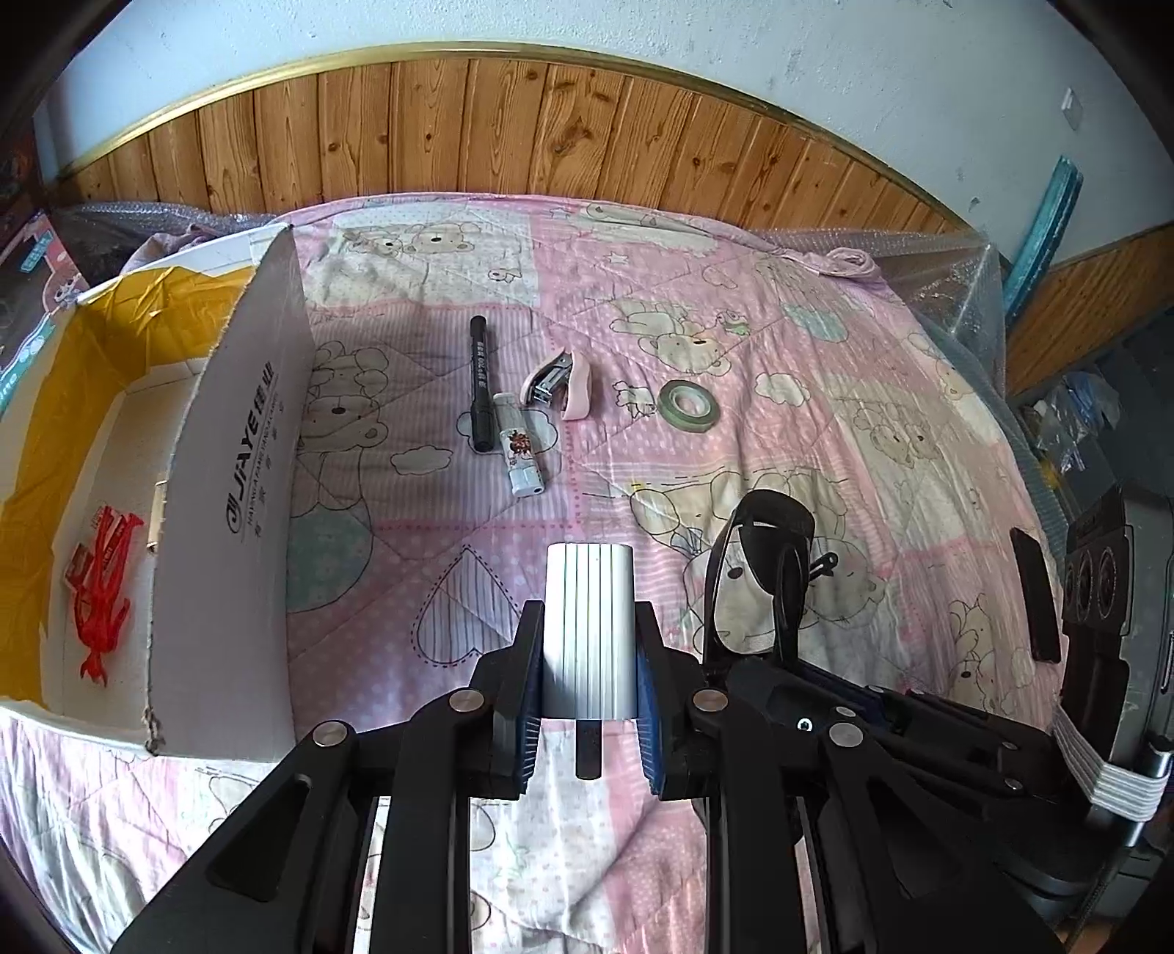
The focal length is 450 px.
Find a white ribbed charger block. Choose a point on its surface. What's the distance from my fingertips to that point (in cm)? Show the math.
Where the fingertips would meet: at (585, 615), depth ≈ 13.1 cm
White ribbed charger block: at (588, 630), depth ≈ 9.8 cm
Ahead = object depth - fingertip depth = 9.8 - 13.1 = -3.3 cm
Right of the fingertips ≈ 0.1 cm
Down from the fingertips ≈ -0.5 cm
Distance = sqrt(ahead^2 + right^2 + down^2) = sqrt((-3.3)^2 + 0.1^2 + (-0.5)^2) = 3.3 cm
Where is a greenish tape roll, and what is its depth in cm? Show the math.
Location: (687, 405)
Edge pixels: (659, 392), (717, 421)
Size in pixels = sqrt((717 - 659)^2 + (421 - 392)^2) = 65 px
Real size ≈ 5.1 cm
Distance from the camera = focal length * real size / size in pixels = 450 * 5.1 / 65 = 35.3 cm
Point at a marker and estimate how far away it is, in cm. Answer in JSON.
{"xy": [483, 405], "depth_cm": 29.1}
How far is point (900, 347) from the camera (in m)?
0.528
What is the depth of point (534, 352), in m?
0.344
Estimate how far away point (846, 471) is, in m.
0.343
